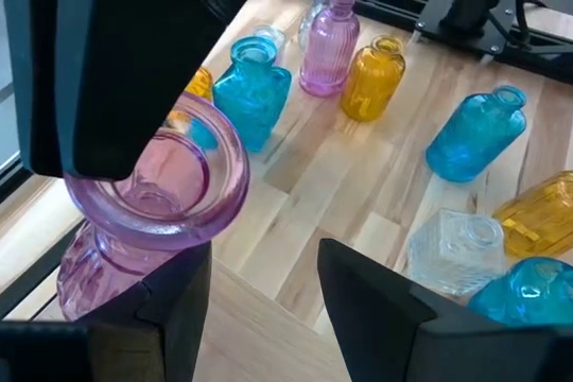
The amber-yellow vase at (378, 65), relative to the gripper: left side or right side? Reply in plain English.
Should be right.
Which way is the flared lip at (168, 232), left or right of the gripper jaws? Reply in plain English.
left
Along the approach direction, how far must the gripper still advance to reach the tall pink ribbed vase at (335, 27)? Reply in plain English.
Around 35.8 cm forward.
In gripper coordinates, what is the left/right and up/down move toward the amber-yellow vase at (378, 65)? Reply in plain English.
In the end effector's frame, pointing the fingers straight at the amber-yellow vase at (378, 65) calls for a shift of 15.4 cm to the right and 6.0 cm up.
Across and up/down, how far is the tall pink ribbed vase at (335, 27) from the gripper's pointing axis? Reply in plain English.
The gripper should go 10.7 cm to the right and 10.4 cm up.
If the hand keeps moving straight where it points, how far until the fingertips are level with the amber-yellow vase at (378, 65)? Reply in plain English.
Looks like 33.5 cm.
